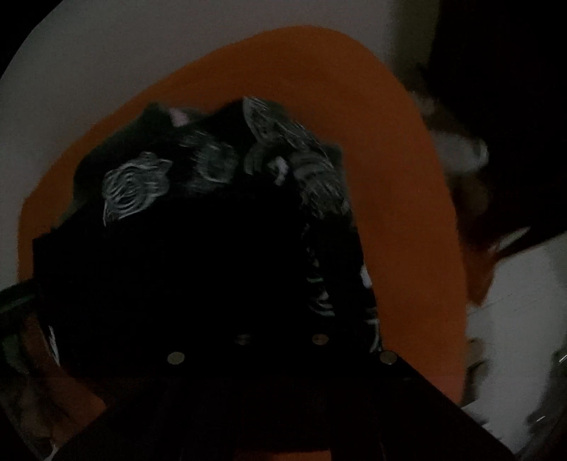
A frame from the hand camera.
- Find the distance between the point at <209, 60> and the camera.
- 32.4 cm
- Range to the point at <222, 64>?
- 30.3 cm
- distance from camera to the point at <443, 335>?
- 14.2 cm
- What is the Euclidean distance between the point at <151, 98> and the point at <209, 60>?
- 14.7 cm
